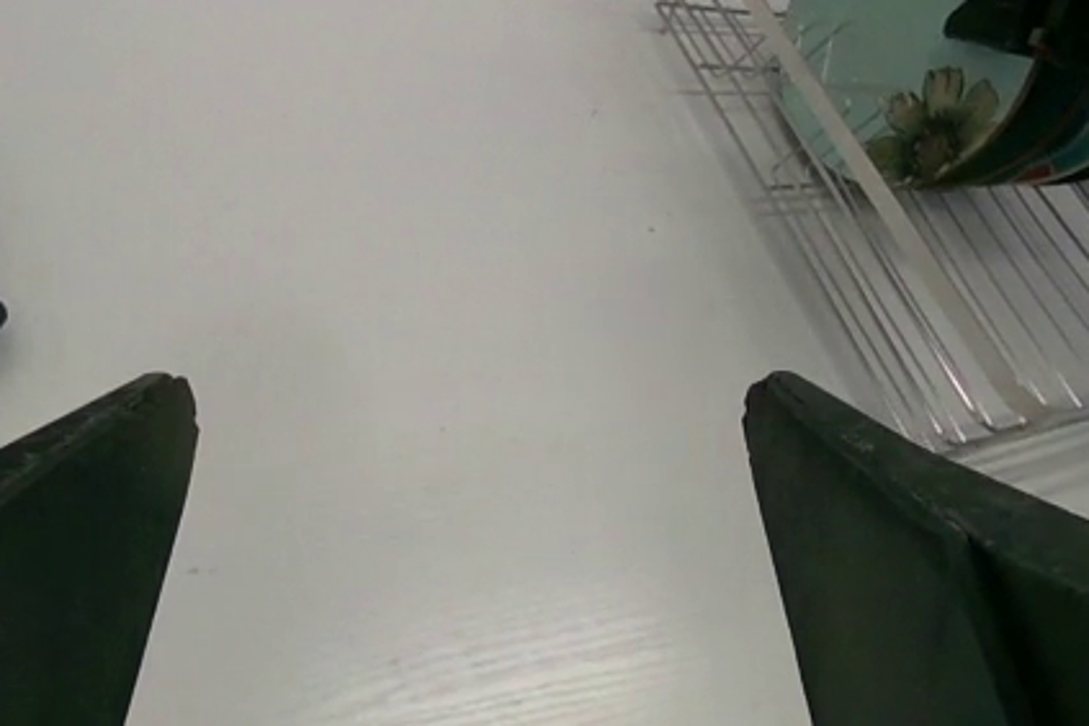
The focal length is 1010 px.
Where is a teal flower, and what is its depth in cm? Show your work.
Position in the image: (940, 122)
Endpoints: (907, 93), (961, 159)
Span in the image = √((961 - 907)² + (159 - 93)²) = 85 px
Physical span ≈ 5.7 cm
Distance = focal length × physical span / span in the image = 1010 × 5.7 / 85 = 67.7 cm
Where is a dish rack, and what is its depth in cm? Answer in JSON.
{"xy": [1043, 302], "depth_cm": 72.5}
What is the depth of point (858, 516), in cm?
10.4
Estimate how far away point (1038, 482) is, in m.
0.61
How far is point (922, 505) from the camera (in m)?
0.09
